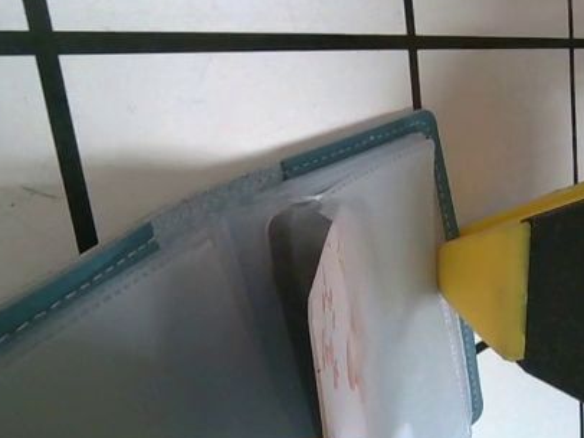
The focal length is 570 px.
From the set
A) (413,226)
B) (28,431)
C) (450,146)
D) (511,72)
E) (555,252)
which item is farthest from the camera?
(511,72)

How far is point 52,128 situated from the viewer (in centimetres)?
10.3

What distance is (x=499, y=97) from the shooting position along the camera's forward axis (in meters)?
0.193

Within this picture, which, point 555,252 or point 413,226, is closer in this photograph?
point 555,252

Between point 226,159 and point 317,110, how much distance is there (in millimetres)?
29

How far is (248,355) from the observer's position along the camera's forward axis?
119mm

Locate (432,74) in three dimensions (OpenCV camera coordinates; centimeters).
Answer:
(4.1, -4.2, 16.9)

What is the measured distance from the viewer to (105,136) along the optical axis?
0.357 feet

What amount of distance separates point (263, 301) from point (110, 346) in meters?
0.034

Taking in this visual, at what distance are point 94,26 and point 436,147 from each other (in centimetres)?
10.0

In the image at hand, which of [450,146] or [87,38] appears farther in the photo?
[450,146]

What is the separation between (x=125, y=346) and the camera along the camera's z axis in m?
0.104

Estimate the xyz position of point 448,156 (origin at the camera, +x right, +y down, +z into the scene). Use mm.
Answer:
(48, -19, 176)

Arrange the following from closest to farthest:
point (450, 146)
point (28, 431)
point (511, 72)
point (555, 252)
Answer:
point (28, 431), point (555, 252), point (450, 146), point (511, 72)

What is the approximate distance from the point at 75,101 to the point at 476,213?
0.428ft

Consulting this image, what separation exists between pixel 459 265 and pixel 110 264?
0.090 metres

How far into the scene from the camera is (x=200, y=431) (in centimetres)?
11.2

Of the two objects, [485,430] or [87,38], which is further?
[485,430]

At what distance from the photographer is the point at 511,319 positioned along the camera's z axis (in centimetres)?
12.9

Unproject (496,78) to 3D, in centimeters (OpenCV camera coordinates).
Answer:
(6.9, -4.7, 19.1)

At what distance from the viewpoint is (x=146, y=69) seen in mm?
114

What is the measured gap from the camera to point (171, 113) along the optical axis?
11.7cm
